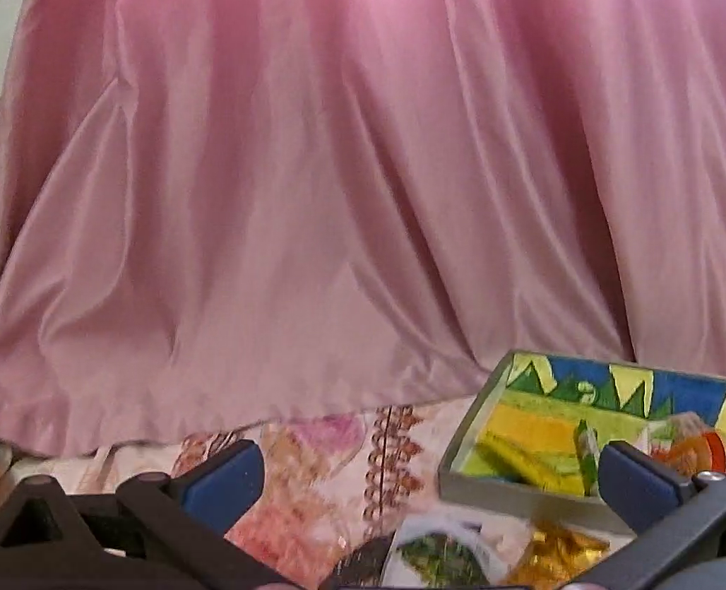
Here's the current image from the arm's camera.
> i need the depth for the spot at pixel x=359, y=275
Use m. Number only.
0.681
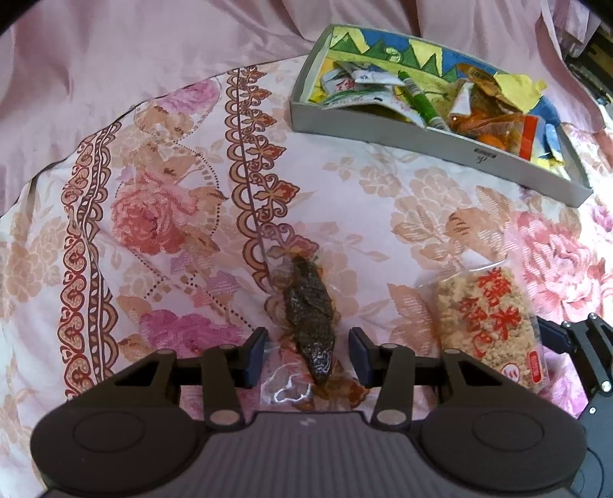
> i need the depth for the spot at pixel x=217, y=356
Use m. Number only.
0.089
